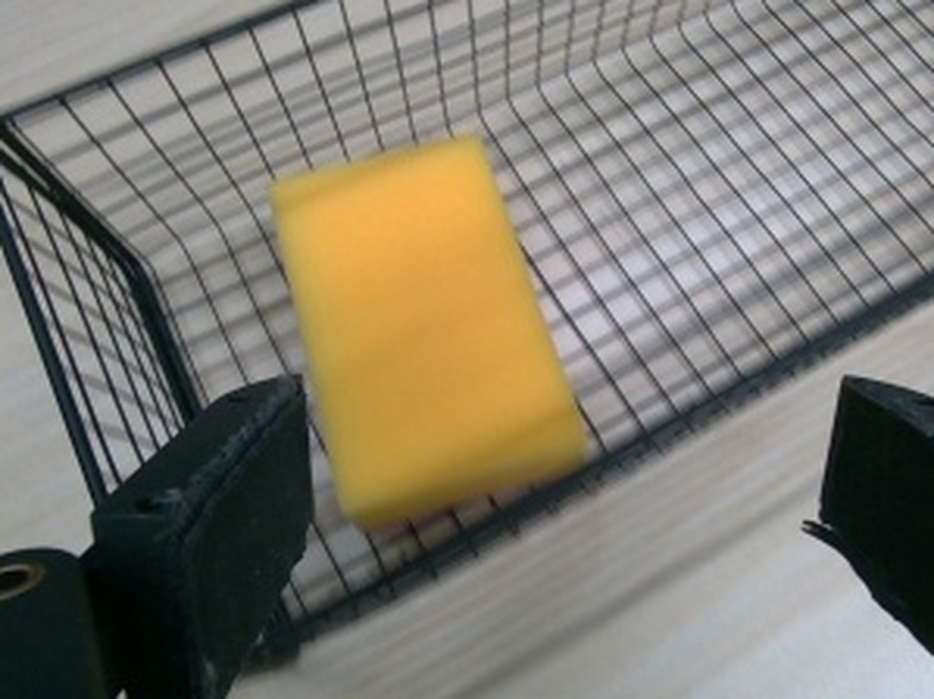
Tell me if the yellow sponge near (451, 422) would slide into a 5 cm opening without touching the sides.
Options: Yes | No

No

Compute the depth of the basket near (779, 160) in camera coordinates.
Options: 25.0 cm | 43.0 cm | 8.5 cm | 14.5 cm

25.0 cm

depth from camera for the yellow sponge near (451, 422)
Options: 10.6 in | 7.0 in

7.0 in

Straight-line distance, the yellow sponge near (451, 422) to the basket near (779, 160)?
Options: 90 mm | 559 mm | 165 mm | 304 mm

165 mm

